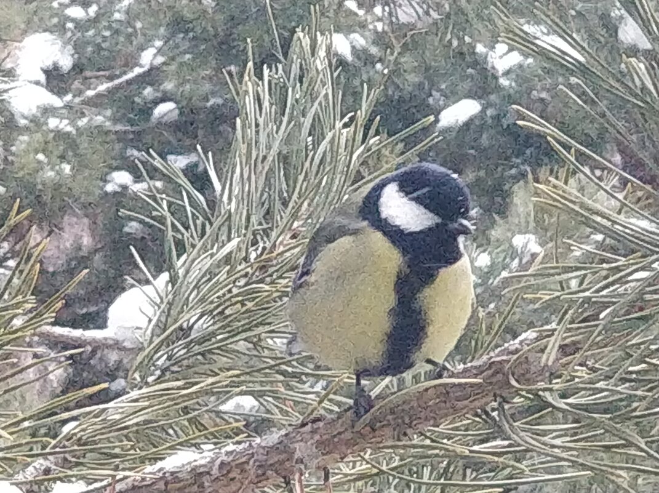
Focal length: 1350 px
required jaw opening for the bird	0.064 m
